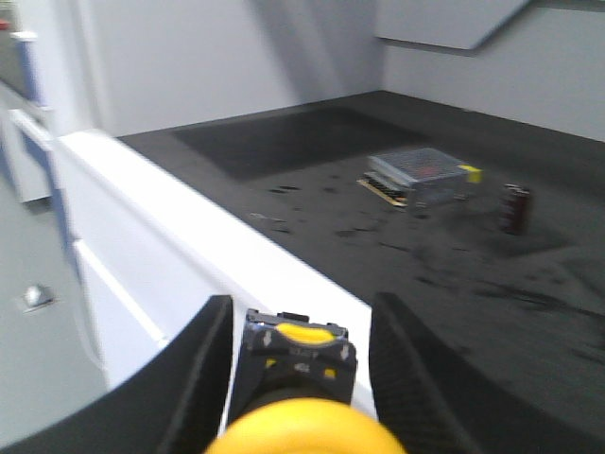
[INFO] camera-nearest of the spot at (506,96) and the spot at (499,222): The spot at (499,222).
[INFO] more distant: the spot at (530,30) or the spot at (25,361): The spot at (25,361).
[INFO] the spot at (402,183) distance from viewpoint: 0.597 m.
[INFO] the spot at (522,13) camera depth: 0.921 m.
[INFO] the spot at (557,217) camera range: 0.597 m.
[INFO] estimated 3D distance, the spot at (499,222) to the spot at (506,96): 0.547 m.
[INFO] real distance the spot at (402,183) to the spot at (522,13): 0.567 m.
